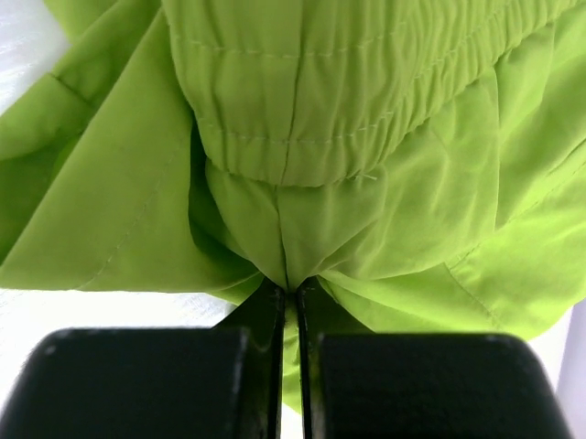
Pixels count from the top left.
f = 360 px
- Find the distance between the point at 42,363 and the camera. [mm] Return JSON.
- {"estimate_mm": 32}
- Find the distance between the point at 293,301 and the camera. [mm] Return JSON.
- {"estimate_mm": 97}
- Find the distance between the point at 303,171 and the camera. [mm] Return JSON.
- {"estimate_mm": 99}
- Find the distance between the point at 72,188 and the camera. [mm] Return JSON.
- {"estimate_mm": 89}
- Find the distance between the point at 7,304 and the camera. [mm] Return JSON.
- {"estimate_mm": 119}
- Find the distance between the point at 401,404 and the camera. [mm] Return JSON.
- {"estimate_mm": 29}
